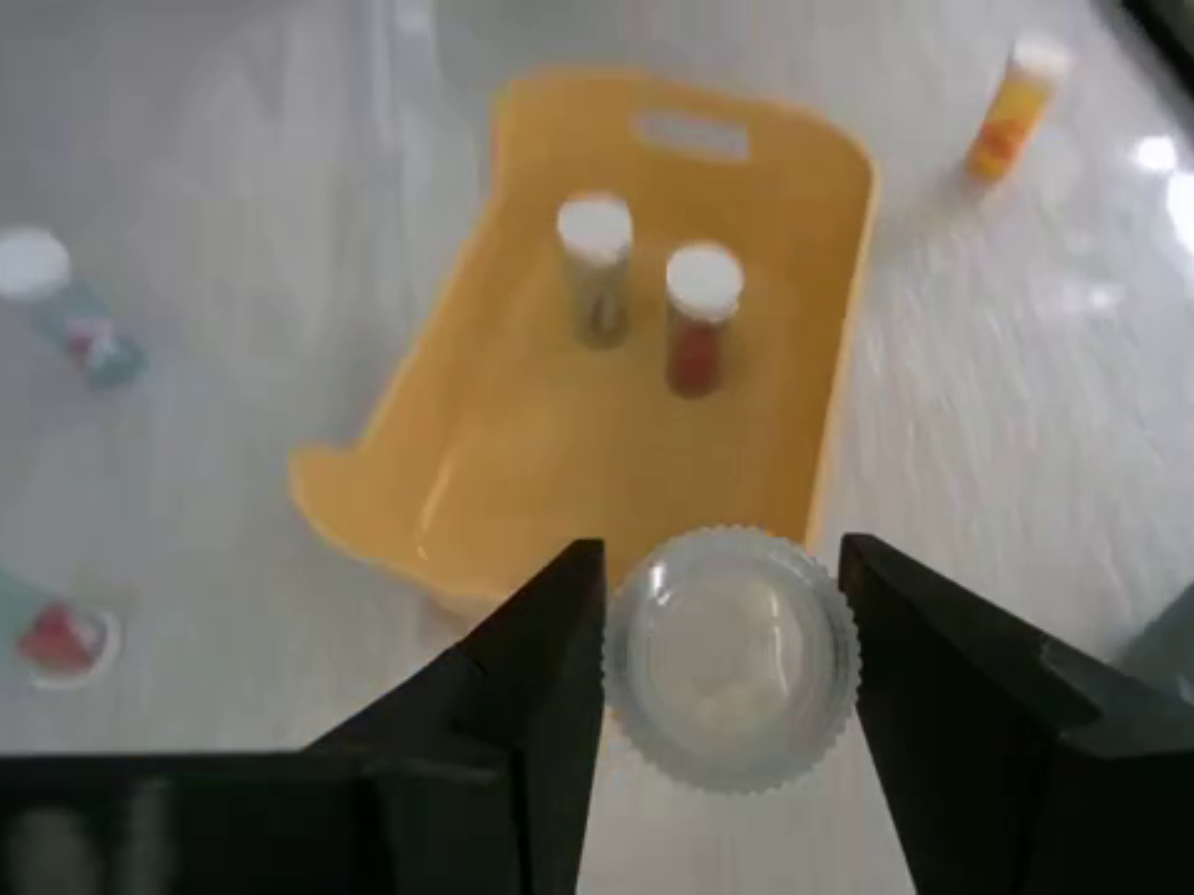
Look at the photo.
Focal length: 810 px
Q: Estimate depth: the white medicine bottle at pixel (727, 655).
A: Around 9 centimeters.
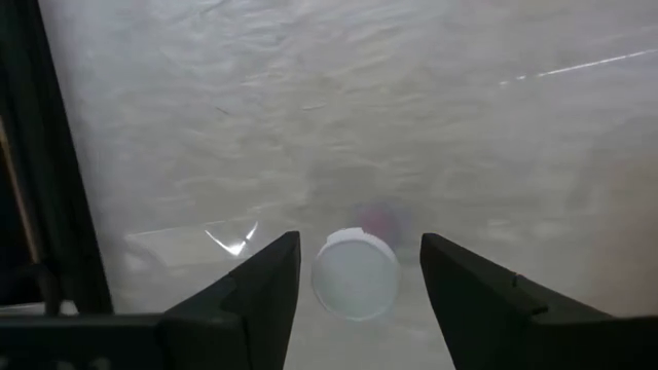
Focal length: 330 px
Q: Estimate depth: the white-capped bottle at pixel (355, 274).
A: Around 11 centimeters.
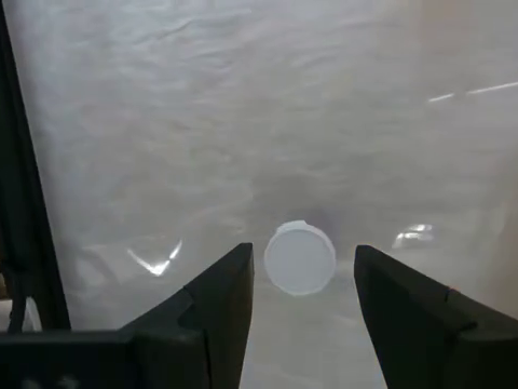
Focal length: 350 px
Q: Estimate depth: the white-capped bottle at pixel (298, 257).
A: Around 14 centimeters.
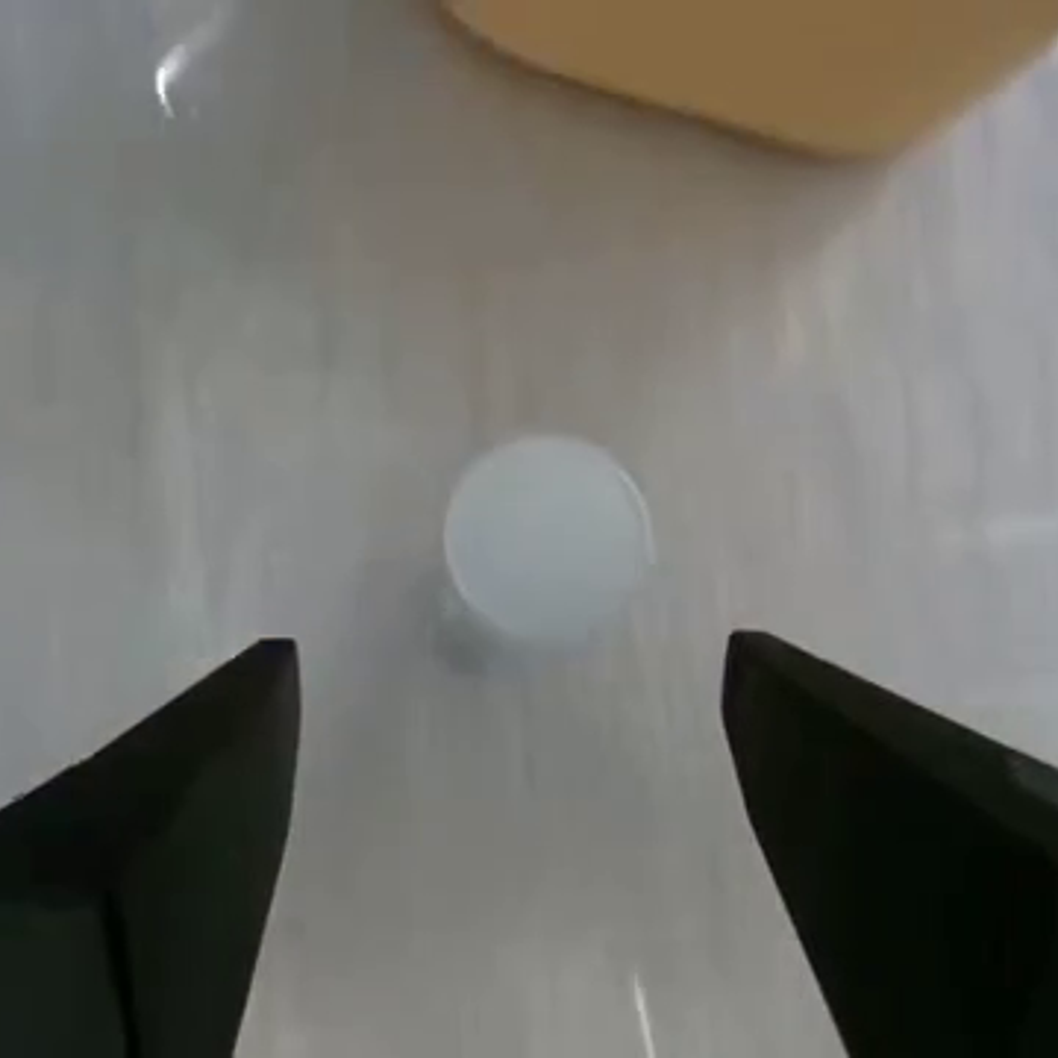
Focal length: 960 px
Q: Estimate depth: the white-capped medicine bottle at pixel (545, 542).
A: Around 11 centimeters.
